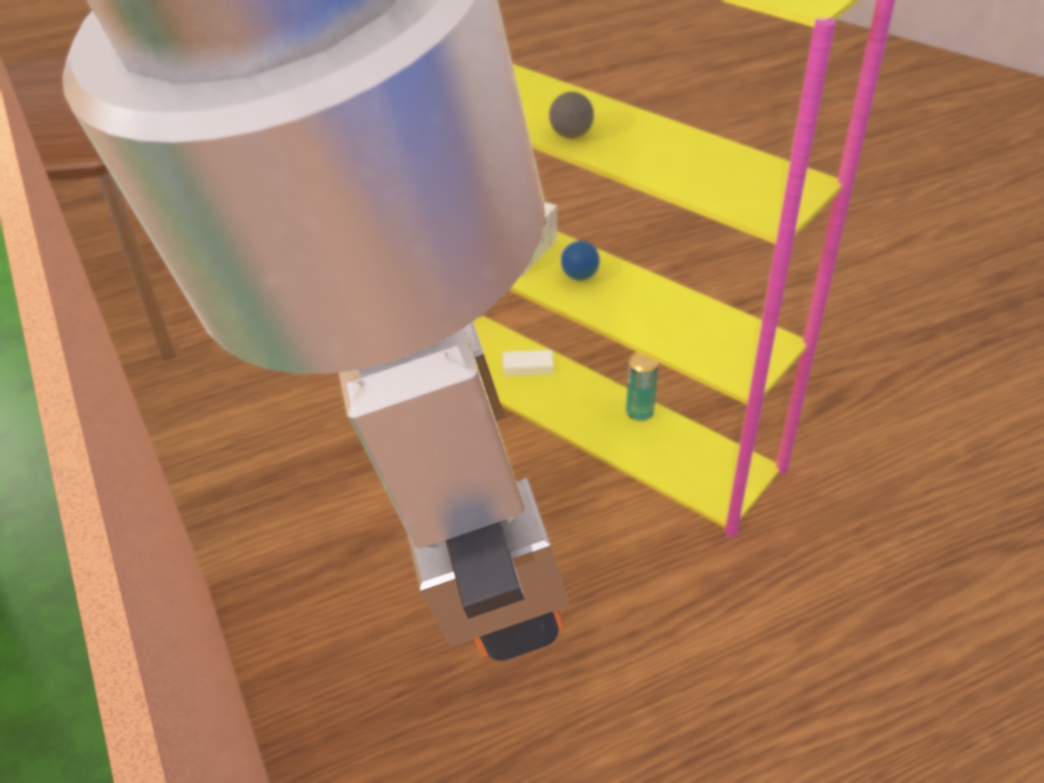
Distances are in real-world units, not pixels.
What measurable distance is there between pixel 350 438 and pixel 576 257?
55.4 centimetres

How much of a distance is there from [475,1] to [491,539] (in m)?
0.113

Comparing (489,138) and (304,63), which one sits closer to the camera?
(304,63)

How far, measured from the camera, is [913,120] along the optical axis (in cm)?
271.9

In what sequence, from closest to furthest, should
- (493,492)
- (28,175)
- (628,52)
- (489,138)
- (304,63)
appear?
(304,63), (489,138), (493,492), (28,175), (628,52)

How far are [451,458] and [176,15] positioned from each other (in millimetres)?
95

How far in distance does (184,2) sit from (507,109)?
0.185 ft

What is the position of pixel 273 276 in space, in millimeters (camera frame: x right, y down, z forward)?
(-41, -19, 173)

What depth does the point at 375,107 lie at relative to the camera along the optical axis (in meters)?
0.155

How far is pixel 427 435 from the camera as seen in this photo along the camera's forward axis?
0.659ft

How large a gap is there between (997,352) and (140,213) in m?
2.143

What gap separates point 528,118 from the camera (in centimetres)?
159.0

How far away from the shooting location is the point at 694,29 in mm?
3130

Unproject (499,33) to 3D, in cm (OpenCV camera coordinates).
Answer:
(-0.4, -6.0, 17.7)

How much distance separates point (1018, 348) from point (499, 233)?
2134 millimetres

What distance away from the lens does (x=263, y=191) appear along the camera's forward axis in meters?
0.160

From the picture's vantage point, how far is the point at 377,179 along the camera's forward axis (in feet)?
0.535

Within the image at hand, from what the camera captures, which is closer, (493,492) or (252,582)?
(493,492)

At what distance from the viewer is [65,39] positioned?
3.176 meters

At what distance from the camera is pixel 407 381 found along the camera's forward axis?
0.193m

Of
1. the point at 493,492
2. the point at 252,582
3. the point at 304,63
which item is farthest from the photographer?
the point at 252,582

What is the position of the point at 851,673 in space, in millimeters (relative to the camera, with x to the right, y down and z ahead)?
(493, 423, 1566)
